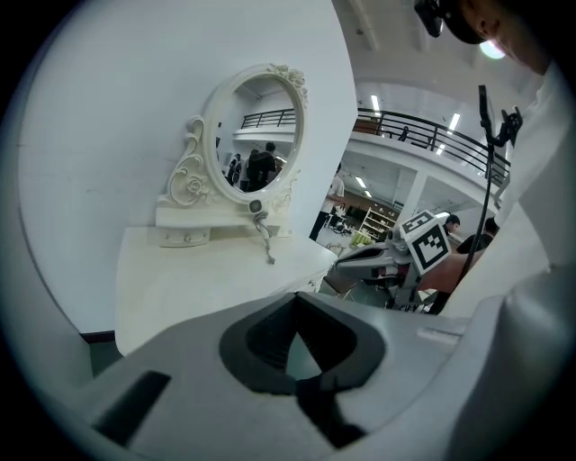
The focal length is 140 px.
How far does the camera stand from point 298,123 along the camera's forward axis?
0.655 meters

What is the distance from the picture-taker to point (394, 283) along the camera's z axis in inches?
7.93

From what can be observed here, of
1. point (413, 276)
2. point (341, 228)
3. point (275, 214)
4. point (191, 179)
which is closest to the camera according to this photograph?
point (413, 276)

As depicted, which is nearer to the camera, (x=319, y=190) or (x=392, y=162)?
(x=319, y=190)

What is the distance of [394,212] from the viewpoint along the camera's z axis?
4.939 m

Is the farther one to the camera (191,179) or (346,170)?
(346,170)

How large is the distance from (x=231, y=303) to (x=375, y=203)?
645.1 centimetres

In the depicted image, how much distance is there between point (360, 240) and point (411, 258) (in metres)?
5.701

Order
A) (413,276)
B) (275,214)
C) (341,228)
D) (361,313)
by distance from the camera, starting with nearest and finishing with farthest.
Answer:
(361,313) < (413,276) < (275,214) < (341,228)

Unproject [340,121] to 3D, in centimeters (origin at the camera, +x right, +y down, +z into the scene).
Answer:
(41.8, -90.6, 91.5)

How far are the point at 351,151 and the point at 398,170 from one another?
1270 mm

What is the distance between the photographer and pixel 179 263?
0.326 meters

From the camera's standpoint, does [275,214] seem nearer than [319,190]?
Yes

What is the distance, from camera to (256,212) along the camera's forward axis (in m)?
0.576

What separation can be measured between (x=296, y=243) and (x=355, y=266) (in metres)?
0.609

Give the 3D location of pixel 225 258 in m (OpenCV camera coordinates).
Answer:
(-0.225, 0.101, 0.440)

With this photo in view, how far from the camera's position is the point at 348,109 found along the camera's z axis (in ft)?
3.013

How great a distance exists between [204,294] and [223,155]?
0.512m

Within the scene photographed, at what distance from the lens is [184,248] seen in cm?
38.6

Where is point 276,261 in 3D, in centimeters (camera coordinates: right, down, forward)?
(-5.7, 13.4, 55.9)

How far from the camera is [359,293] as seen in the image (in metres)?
1.984

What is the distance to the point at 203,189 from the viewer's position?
0.469 meters

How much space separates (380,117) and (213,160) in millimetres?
4062
